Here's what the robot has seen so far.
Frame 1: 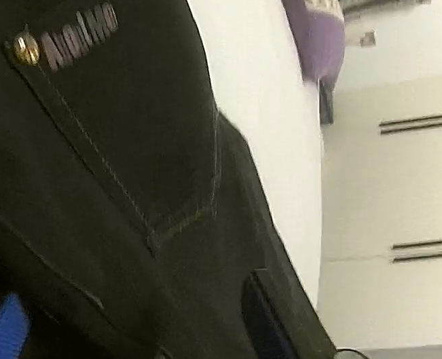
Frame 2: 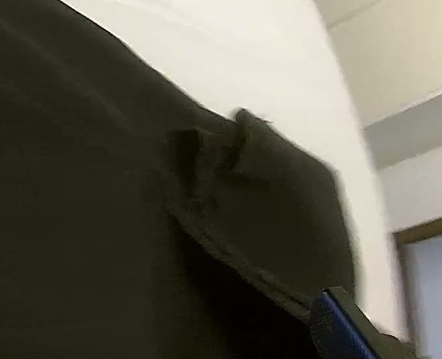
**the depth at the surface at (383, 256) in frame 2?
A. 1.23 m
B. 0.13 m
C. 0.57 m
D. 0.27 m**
C.

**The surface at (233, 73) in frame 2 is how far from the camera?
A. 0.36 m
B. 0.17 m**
A.

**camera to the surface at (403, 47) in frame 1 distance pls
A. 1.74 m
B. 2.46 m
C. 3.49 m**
B.

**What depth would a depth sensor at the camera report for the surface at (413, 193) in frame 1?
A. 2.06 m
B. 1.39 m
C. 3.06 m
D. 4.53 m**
A.

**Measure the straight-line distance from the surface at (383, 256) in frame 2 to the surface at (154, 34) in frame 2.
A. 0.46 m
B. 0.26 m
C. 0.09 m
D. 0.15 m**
A.

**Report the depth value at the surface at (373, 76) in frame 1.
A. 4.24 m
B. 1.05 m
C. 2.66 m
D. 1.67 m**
C.

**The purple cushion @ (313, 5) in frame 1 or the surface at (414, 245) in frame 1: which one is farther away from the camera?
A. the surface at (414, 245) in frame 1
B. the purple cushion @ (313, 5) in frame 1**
A.

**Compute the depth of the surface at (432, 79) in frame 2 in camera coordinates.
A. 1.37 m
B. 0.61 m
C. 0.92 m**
A.

